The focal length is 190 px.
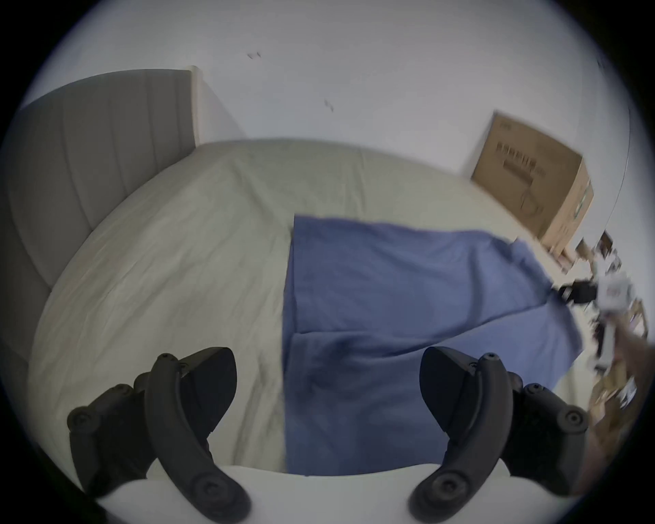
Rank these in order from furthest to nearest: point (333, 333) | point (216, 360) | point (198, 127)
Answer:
point (198, 127) → point (333, 333) → point (216, 360)

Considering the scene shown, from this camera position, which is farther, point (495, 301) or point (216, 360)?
point (495, 301)

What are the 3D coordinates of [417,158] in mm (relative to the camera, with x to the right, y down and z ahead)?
(461, -536, 839)

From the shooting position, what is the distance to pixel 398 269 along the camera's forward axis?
0.229m

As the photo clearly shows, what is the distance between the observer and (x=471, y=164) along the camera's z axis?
2.818ft

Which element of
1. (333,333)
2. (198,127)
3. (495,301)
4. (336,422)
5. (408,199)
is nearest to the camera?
(336,422)

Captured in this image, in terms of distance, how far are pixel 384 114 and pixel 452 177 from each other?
429 mm

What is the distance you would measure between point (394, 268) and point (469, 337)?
0.123m

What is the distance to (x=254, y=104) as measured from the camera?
0.594 meters

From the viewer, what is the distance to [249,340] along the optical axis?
0.476 ft

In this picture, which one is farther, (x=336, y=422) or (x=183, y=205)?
(x=183, y=205)

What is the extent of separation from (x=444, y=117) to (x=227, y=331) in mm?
1163

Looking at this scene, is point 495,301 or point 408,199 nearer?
point 495,301

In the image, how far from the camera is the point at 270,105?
0.613 meters

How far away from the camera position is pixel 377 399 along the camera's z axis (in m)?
0.123

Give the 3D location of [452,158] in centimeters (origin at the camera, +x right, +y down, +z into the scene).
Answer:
(69.4, -58.1, 83.7)

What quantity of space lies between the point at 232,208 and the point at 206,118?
2.400ft

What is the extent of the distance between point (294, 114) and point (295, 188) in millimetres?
581

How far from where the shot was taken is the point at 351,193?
36.4 centimetres

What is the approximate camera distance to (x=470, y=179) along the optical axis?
91.0cm

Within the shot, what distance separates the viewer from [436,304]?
19.8 cm

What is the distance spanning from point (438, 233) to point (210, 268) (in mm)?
347

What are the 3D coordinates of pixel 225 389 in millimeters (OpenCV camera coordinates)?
(-50, 61, 73)
